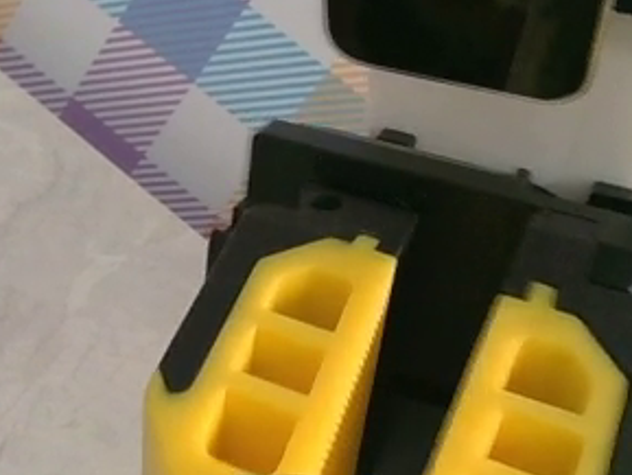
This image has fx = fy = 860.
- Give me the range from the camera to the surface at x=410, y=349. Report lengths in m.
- The surface at x=410, y=349 sits about 0.159 metres away.
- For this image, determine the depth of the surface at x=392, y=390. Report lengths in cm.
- The surface at x=392, y=390 sits about 16.5 centimetres away.
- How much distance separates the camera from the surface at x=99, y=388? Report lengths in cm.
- Roughly 53.4 centimetres from the viewpoint.
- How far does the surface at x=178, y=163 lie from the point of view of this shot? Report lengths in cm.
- The depth is 78.8 centimetres.
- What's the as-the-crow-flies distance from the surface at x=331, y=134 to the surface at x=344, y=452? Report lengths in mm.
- My estimate is 56 millimetres.
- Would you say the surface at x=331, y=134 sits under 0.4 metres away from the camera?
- Yes
